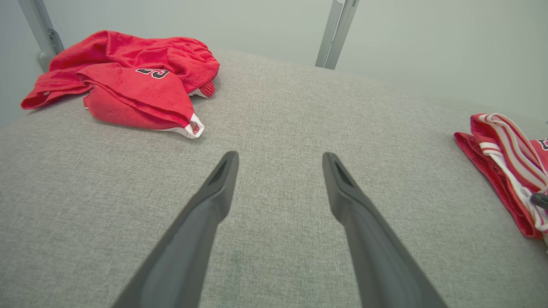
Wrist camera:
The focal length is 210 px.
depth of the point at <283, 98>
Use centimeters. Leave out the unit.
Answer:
30.2
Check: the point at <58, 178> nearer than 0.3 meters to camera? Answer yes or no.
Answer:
Yes.
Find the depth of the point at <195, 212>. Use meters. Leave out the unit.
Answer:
0.072
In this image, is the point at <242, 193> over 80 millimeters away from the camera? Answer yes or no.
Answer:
Yes.
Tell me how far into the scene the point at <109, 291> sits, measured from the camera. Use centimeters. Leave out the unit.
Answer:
12.9
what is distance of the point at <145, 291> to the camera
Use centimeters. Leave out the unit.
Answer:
5.1
